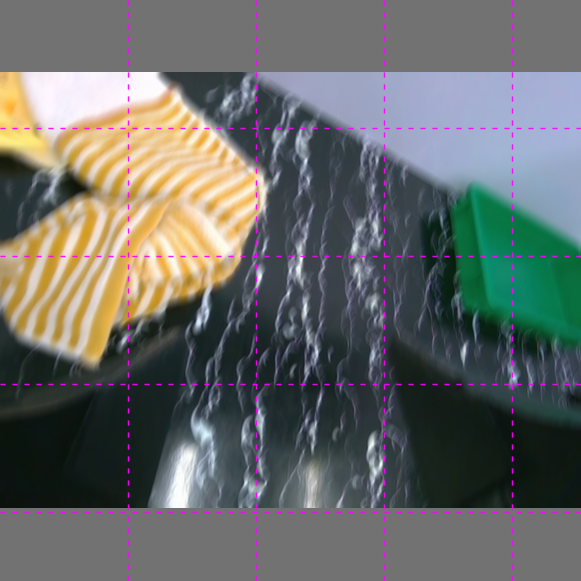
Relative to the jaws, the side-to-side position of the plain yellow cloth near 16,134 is 265 millimetres left.
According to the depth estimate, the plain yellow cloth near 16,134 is 338 millimetres from the camera.
